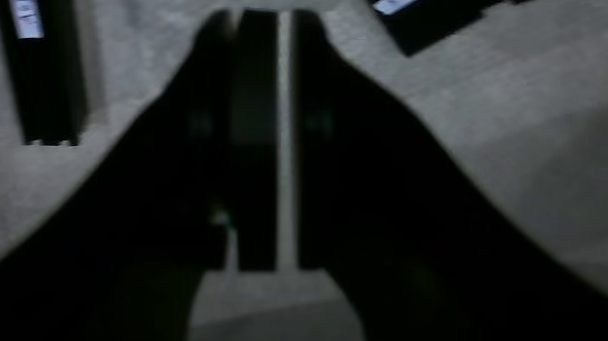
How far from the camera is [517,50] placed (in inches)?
24.87

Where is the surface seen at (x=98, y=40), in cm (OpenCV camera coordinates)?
(-19.8, -12.6, 58.0)

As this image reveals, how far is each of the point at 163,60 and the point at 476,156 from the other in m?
0.373

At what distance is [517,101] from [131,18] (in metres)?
0.420

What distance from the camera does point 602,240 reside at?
83.2cm

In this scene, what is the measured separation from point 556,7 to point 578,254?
0.388 m

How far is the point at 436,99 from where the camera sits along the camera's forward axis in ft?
2.173

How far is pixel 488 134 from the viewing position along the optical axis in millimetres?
699

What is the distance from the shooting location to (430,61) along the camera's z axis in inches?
24.82

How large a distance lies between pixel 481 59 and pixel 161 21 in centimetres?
33.1

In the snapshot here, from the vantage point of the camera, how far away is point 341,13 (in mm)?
587

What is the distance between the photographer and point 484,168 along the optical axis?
2.404 feet

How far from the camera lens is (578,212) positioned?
79.3 centimetres

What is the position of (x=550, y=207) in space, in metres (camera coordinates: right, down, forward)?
(0.313, 0.045, 0.785)

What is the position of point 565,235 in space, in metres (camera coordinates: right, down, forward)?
(0.344, 0.083, 0.819)

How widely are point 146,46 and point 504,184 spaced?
452 millimetres

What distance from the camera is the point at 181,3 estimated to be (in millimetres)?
565

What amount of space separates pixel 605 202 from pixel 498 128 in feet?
0.674
